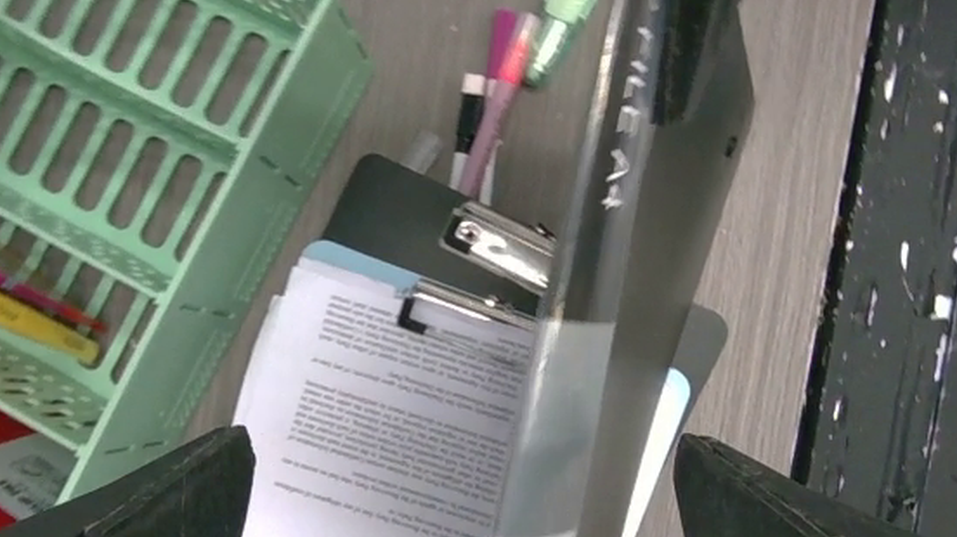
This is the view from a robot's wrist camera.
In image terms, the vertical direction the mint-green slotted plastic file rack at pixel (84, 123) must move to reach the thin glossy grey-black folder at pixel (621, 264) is down.
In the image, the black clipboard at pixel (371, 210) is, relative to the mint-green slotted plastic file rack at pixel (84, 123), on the right.
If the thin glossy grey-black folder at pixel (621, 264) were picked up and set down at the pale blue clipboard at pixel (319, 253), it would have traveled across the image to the left.
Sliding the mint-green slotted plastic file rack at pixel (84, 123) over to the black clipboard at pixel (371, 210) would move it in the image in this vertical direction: down.
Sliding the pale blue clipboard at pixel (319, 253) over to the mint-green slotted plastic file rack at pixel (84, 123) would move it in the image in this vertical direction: up.
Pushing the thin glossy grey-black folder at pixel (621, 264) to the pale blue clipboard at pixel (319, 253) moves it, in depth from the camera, farther
